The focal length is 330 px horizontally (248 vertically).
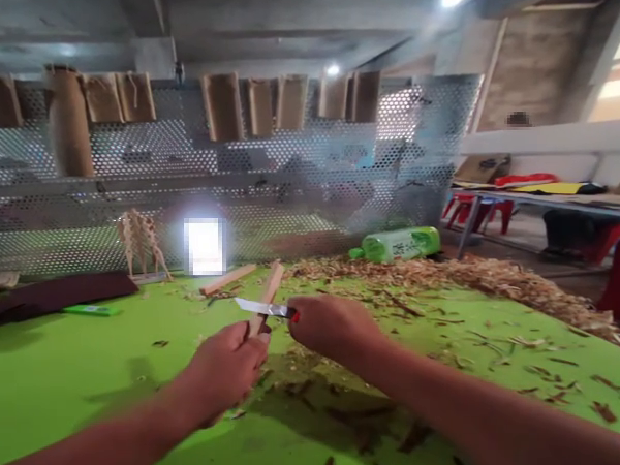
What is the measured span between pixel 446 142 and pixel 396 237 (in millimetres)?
293

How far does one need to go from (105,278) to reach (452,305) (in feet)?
2.236

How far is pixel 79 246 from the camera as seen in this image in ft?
3.693

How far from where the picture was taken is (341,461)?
0.264 m

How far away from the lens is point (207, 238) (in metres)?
0.713

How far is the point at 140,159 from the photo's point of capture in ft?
18.780

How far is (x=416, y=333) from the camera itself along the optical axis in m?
0.501

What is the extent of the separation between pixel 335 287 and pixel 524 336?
29.3cm

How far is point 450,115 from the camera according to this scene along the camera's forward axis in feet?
2.745

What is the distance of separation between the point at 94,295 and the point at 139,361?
278mm

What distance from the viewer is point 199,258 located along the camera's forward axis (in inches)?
27.53

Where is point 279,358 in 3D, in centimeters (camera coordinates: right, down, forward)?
(-4.0, 21.9, 40.8)

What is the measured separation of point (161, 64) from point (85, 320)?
4.789 meters

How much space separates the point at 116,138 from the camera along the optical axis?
18.735 feet

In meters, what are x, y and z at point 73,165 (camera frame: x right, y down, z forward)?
(-0.417, -0.161, 0.527)

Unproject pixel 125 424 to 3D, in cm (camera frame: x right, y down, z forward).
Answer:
(-13.3, 18.7, 19.6)

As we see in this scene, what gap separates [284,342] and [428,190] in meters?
0.623

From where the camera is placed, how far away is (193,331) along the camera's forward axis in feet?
1.523
